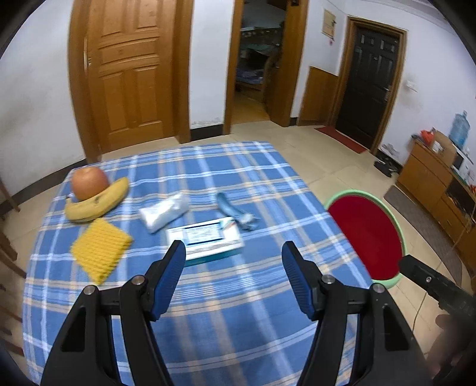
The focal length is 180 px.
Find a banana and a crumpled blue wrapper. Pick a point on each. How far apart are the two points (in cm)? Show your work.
Banana: pixel (98, 202), depth: about 22.7 cm
Crumpled blue wrapper: pixel (235, 209), depth: about 27.0 cm
Gap in the image plane: about 21.4 cm
Depth gap = 27.0 - 22.7 = 4.3 cm
Distance = sqrt(gap in the image plane^2 + depth gap^2) = sqrt(21.4^2 + 4.3^2) = 21.8 cm
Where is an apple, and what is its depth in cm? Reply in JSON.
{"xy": [89, 183], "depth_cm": 23.1}
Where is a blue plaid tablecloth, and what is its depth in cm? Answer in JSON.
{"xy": [223, 297], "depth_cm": 18.3}
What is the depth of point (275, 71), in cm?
221.2
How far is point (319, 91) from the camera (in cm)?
206.4
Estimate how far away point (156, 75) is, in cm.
123.8
